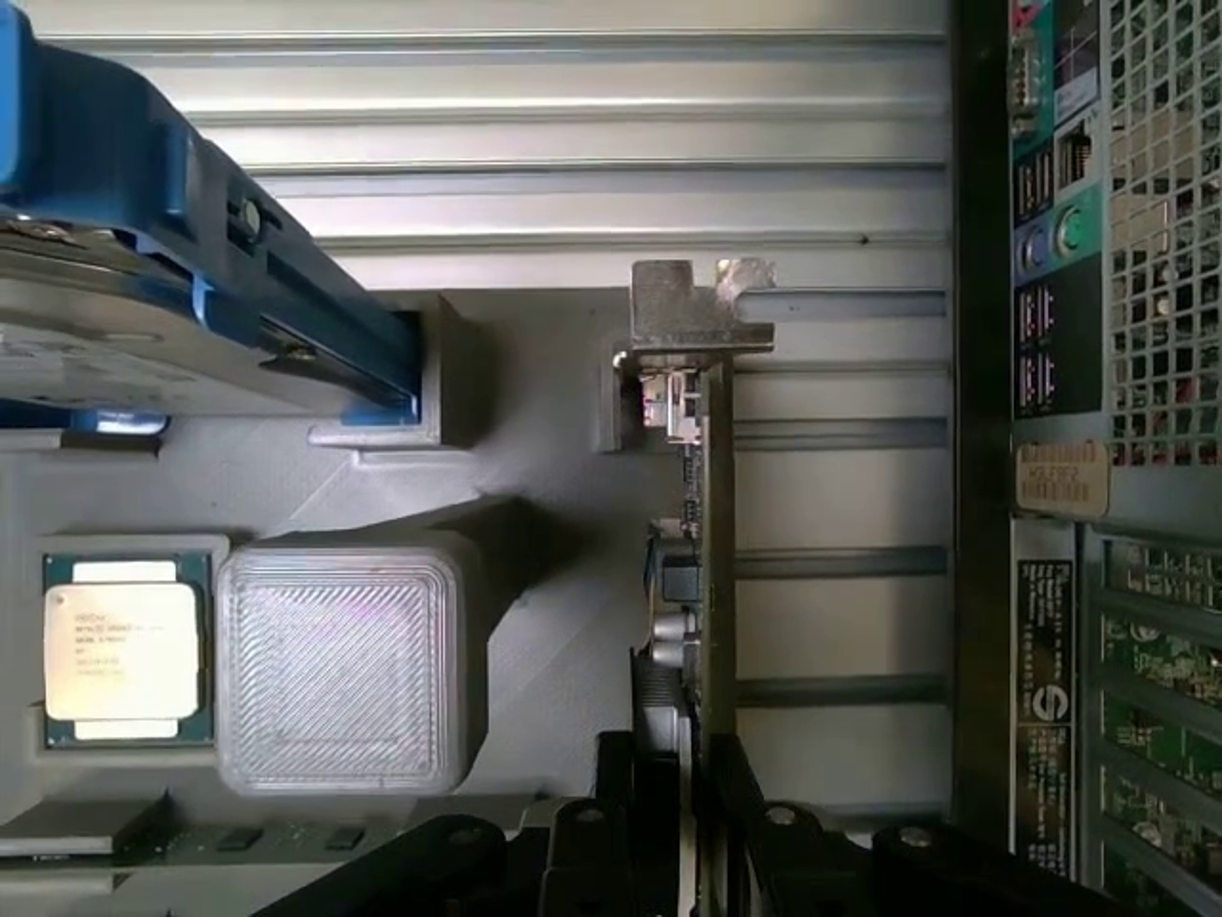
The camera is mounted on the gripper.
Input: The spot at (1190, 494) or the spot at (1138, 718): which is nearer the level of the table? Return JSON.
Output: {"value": "spot at (1138, 718)"}
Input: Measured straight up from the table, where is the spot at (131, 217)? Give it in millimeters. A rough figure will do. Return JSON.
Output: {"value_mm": 148}
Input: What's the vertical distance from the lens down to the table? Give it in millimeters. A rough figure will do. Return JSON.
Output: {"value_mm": 219}
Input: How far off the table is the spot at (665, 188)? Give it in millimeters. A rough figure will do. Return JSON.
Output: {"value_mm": 0}
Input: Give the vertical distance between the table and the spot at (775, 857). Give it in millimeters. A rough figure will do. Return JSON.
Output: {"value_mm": 128}
